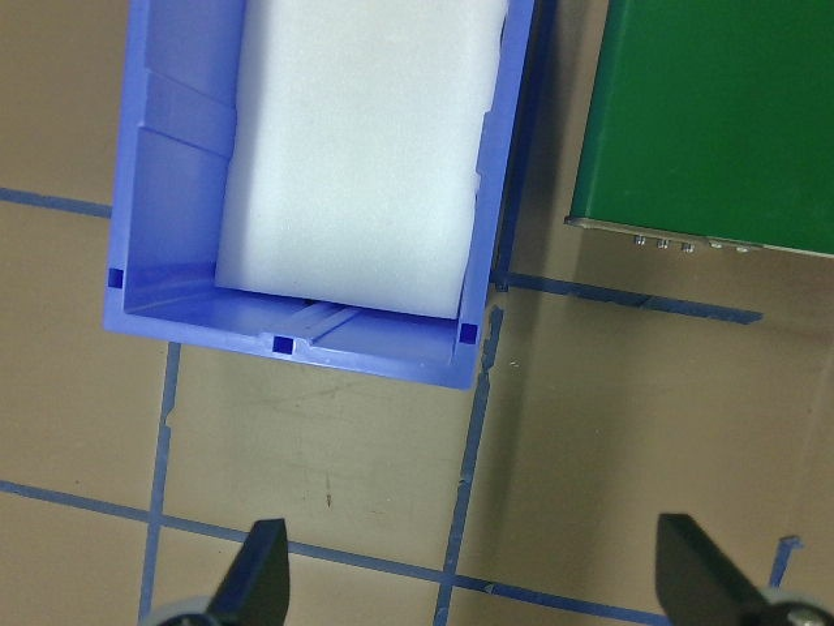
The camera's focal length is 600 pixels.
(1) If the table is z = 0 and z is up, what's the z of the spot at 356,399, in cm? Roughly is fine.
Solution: 0 centimetres
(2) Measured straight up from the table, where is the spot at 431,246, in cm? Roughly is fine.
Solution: 3 centimetres
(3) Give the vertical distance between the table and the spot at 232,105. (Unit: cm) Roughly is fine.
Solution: 4 centimetres
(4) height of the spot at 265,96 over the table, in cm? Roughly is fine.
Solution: 3 centimetres
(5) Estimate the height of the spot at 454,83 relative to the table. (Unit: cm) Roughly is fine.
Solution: 3 centimetres
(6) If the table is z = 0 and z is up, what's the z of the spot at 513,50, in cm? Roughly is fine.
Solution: 13 centimetres
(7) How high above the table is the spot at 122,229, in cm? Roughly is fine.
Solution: 14 centimetres
